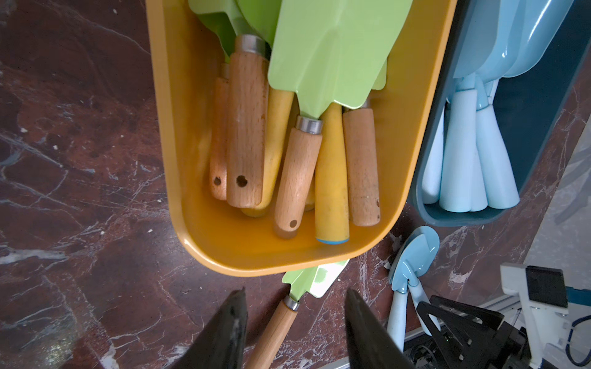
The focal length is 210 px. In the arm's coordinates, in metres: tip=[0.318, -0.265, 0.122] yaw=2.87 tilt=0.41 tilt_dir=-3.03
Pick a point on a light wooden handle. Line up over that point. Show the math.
Light wooden handle: pixel (358, 119)
Going straight down, the gripper lands at: (256, 216)
Gap right in the picture ~ 0.071 m
Gap up in the picture ~ 0.072 m
Picture right, in the arm's axes = (cos(yaw), sin(yaw)) = (cos(2.87), sin(2.87)) = (-0.963, 0.268)
Picture up, in the arm's axes = (-sin(yaw), cos(yaw)) = (-0.268, -0.963)
Move = gap right * picture right + gap up * picture up = 0.071 * (-0.963, 0.268) + 0.072 * (-0.268, -0.963) = (-0.088, -0.050) m
New position = tip + move = (0.318, -0.265) + (-0.088, -0.050) = (0.230, -0.315) m
Distance to move = sqrt((-0.088)**2 + (-0.050)**2) = 0.101 m
Lined up before moving (within 0.02 m)? 0.101 >= 0.02, so no
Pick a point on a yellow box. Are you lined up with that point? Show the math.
Yellow box: pixel (232, 242)
Going straight down, the gripper lands at: (256, 216)
Gap right in the picture ~ -0.021 m
Gap up in the picture ~ -0.005 m
Picture right, in the arm's axes = (cos(yaw), sin(yaw)) = (cos(2.87), sin(2.87)) = (-0.963, 0.268)
Picture up, in the arm's axes = (-sin(yaw), cos(yaw)) = (-0.268, -0.963)
Move = gap right * picture right + gap up * picture up = -0.021 * (-0.963, 0.268) + (-0.005) * (-0.268, -0.963) = (0.022, -0.001) m
New position = tip + move = (0.318, -0.265) + (0.022, -0.001) = (0.340, -0.266) m
Distance to move = sqrt(0.022**2 + (-0.001)**2) = 0.022 m
Lined up (within 0.02 m)? 0.022 >= 0.02, so no
